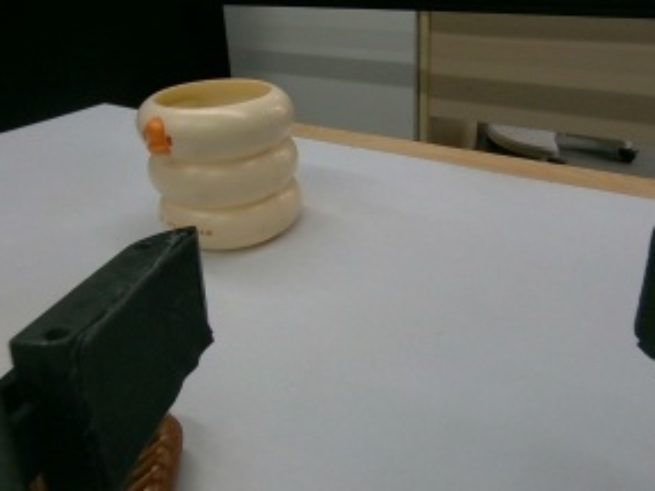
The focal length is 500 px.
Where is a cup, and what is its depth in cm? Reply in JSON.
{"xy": [220, 161], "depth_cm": 31.3}
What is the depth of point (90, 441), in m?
0.062
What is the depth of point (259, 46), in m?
1.781
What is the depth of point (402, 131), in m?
1.646
